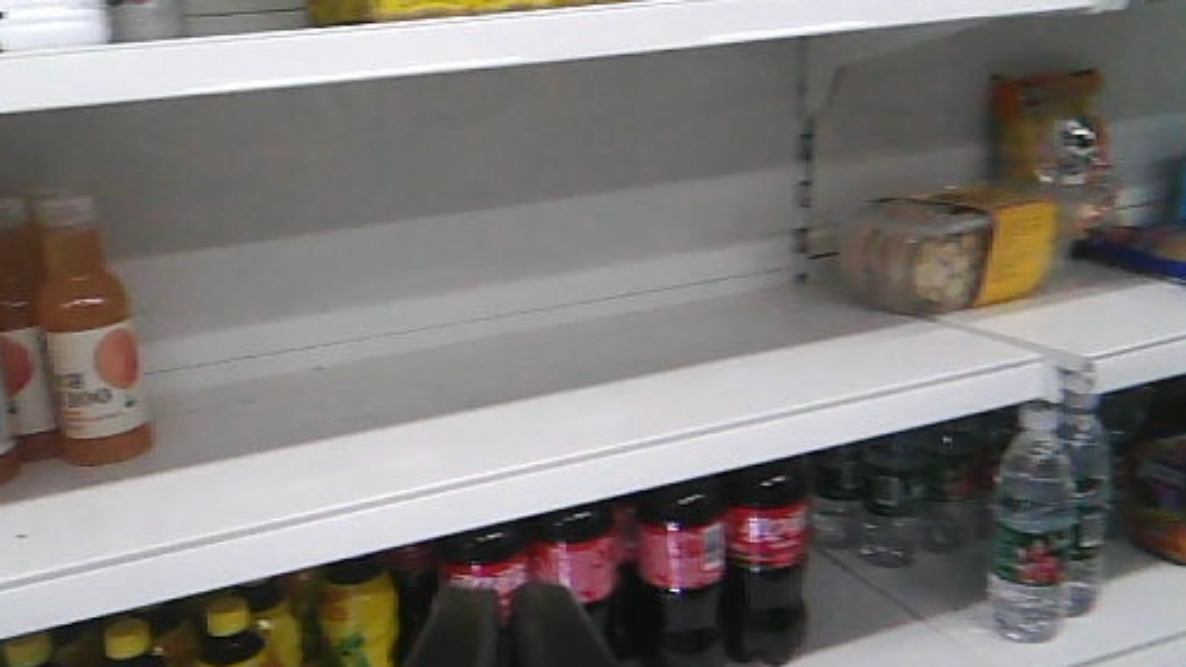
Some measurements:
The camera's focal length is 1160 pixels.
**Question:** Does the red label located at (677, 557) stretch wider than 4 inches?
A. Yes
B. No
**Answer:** B. No

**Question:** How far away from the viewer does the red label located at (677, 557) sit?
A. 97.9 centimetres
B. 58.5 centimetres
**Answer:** A. 97.9 centimetres

